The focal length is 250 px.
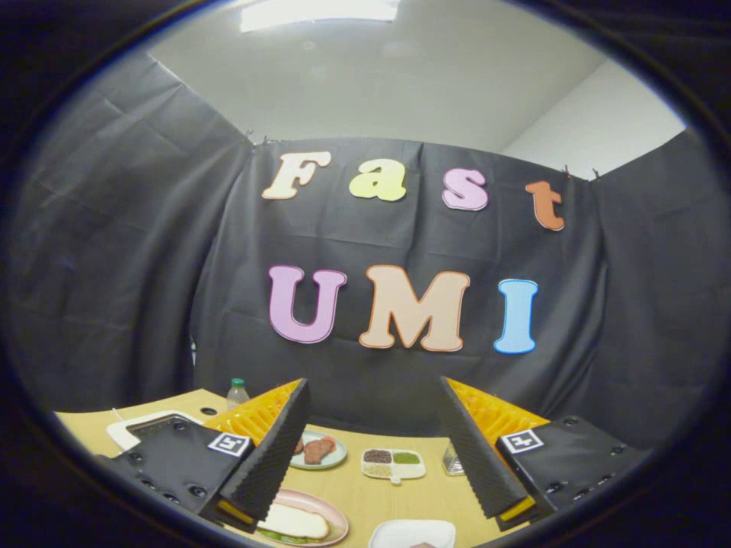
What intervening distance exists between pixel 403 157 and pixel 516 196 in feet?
1.715

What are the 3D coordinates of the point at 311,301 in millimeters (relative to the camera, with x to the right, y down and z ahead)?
(-191, 111, 865)

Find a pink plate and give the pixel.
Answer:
[336, 520]

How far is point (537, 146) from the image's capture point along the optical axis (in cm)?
147.5

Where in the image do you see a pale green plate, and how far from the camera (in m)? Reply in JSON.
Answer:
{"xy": [336, 457], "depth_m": 0.466}

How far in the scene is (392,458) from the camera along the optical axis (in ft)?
1.541

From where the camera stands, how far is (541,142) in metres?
1.420

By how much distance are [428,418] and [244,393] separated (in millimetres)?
616

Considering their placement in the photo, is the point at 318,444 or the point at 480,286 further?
the point at 480,286

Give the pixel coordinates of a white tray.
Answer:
(133, 428)

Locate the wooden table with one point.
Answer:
(374,498)

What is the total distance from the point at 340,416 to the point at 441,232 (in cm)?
84.9

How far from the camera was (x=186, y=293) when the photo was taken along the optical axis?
836mm

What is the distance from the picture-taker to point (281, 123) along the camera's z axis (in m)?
1.818

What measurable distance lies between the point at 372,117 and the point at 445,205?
1619 mm

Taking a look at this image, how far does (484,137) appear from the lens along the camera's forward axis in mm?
1907

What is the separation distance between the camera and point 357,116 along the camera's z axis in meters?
1.795

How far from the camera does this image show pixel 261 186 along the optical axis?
1.026 meters

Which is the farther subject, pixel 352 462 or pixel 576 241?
pixel 576 241

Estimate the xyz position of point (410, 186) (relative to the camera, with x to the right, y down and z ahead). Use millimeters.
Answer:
(174, -397, 921)

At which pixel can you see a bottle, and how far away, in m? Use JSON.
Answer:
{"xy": [237, 390], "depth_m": 0.480}

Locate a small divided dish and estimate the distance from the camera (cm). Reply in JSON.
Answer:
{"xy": [394, 463], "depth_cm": 44.1}

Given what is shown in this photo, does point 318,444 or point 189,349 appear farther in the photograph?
point 189,349
